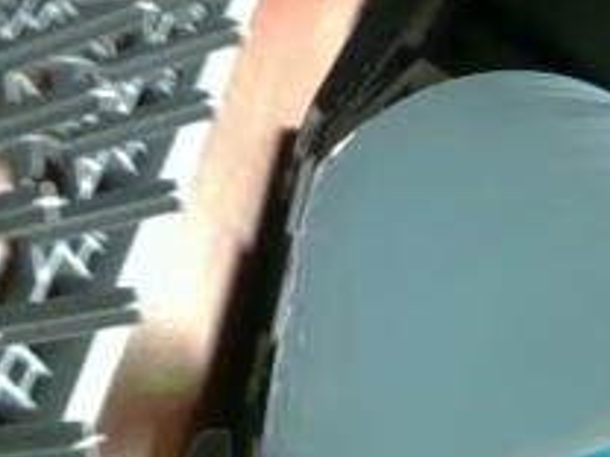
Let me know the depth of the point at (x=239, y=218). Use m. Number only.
0.59

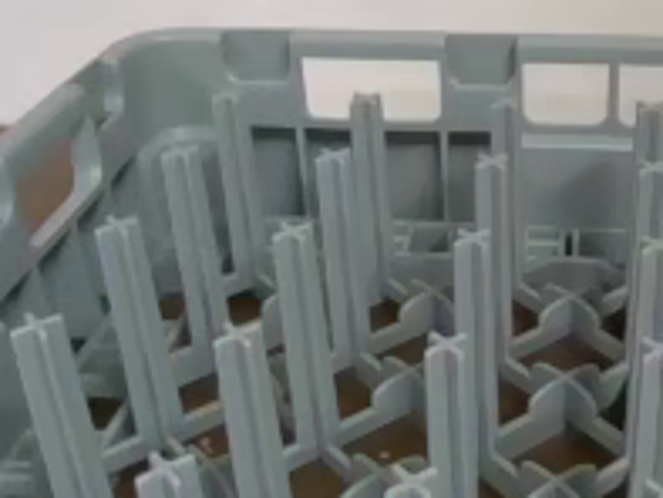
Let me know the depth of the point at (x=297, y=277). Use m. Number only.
0.35

